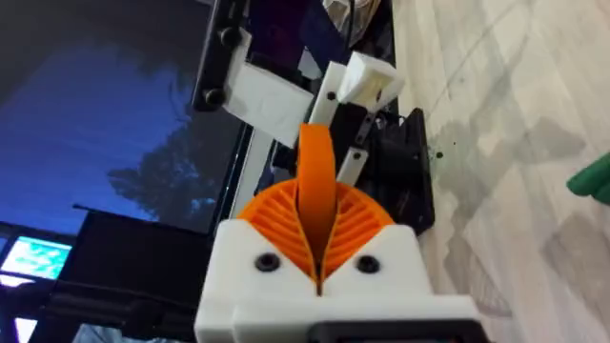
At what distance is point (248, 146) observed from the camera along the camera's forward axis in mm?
2383

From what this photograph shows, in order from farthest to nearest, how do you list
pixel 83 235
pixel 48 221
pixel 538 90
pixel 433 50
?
pixel 48 221, pixel 83 235, pixel 433 50, pixel 538 90

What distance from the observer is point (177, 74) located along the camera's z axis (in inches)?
99.03

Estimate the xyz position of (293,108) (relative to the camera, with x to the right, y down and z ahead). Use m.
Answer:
(-0.016, -0.056, 0.338)

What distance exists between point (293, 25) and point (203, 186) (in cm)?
116.4

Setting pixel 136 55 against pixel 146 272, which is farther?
pixel 136 55

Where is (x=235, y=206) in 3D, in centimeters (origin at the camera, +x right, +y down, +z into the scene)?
(-46.8, 25.5, 222.4)

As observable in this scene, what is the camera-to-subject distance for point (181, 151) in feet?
7.685

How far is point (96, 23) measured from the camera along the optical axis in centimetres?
245.1

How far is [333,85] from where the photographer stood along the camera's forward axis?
298 millimetres

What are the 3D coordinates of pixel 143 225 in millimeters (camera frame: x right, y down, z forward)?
(-860, 307, 1808)

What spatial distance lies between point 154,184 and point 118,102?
621mm

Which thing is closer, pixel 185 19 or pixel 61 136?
pixel 61 136

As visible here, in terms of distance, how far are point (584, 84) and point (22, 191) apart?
2.554 meters

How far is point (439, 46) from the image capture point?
0.535 m

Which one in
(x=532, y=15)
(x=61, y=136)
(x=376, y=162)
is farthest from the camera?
(x=61, y=136)

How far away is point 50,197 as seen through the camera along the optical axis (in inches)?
80.03

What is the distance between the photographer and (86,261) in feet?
5.425

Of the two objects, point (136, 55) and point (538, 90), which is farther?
point (136, 55)

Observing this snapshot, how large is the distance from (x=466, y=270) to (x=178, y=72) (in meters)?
2.556

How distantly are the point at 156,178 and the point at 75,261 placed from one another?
2.343 feet

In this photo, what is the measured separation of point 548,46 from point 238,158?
2152 millimetres

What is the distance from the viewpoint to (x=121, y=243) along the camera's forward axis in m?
1.734
